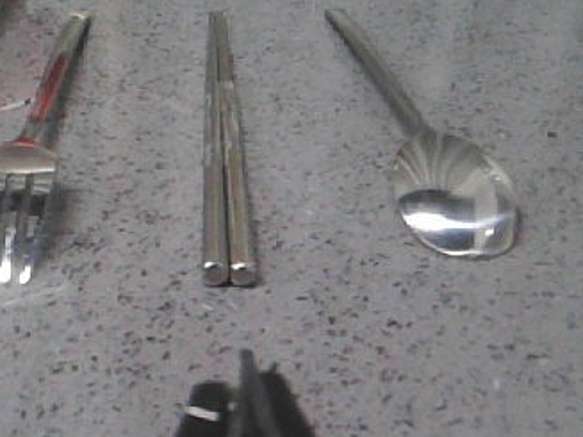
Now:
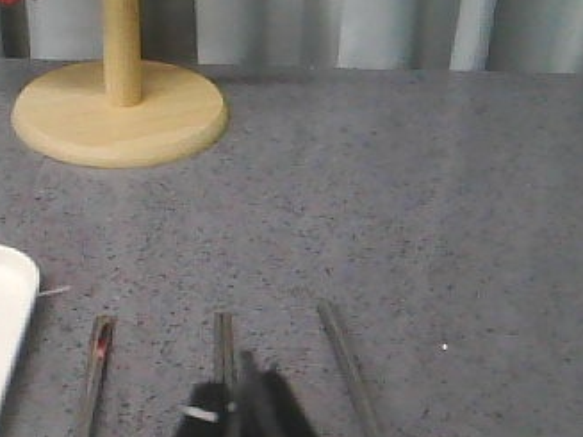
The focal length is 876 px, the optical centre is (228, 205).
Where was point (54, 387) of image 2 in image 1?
[20, 61]
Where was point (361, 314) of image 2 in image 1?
[374, 20]
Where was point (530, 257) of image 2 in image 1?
out of view
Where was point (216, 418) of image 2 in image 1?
on the gripper
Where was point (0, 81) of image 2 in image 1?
out of view
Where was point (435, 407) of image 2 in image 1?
[463, 83]
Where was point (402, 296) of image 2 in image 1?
[420, 9]
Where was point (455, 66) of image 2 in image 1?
out of view
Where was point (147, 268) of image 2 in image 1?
out of view
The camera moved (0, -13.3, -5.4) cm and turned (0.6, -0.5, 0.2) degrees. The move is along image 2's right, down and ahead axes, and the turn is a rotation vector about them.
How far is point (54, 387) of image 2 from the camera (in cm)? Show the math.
In image 1: (20, 61)
Lens distortion: small
Without the rotation = (20, 61) rotated by (-0.6, 0.5, -0.2) degrees = (28, 71)
Disparity in y = 71 − 387 = -316 px
Pixels from centre = 71 − 205 = -134 px
Depth = (focal length × move down − pixels from centre × move ahead) / disparity = (876 × (-13.3) − (-134) × (-5.4)) / (-316) = (-11650.8 − 723.6) / (-316) = -12374.4 / (-316) = 39.2 cm
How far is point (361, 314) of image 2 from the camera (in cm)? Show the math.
In image 1: (374, 20)
Lens distortion: small
Without the rotation = (374, 20) rotated by (-0.6, 0.5, -0.2) degrees = (381, 29)
Disparity in y = 29 − 314 = -285 px
Pixels from centre = 29 − 205 = -176 px
Depth = (focal length × move down − pixels from centre × move ahead) / disparity = (876 × (-13.3) − (-176) × (-5.4)) / (-285) = (-11650.8 − 950.4) / (-285) = -12601.2 / (-285) = 44.2 cm
